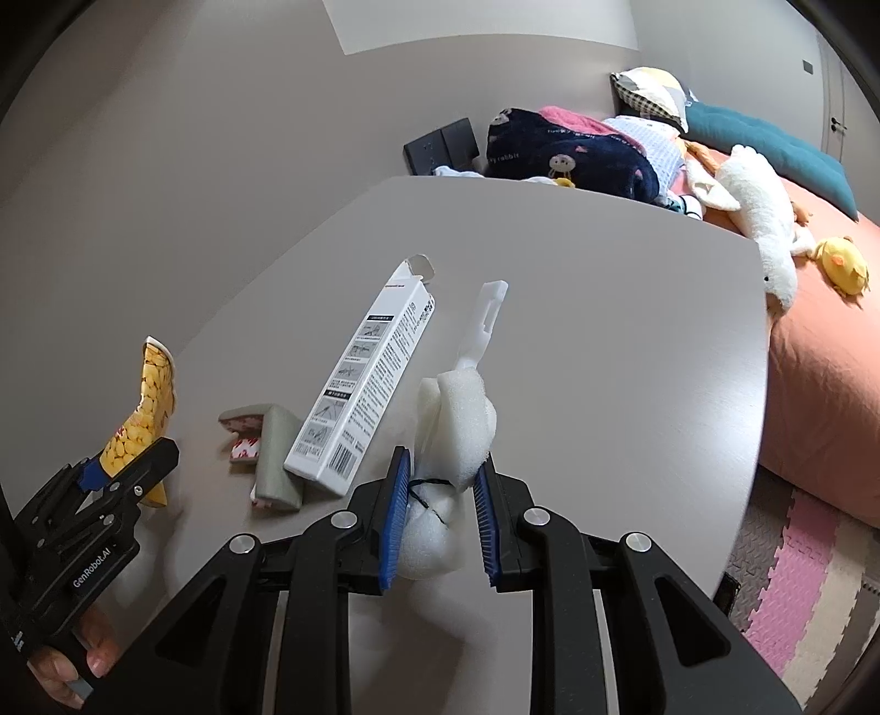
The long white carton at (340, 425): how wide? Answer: ~3.6 cm
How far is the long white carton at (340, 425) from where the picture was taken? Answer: ~16.1 cm
